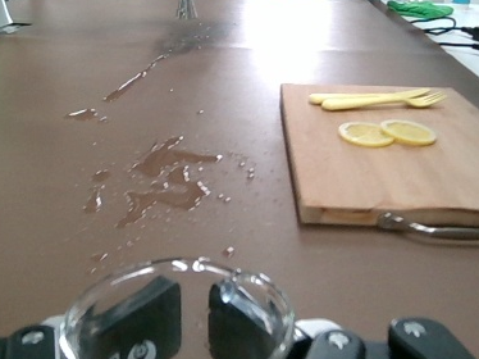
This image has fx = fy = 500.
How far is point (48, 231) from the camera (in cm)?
38.4
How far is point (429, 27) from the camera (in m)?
1.216
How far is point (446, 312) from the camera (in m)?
0.306
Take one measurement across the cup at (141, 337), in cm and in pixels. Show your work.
Physical size: about 5.0 cm
Edges: (60, 337), (292, 337)
Size in pixels = 292 - 60 = 232 px
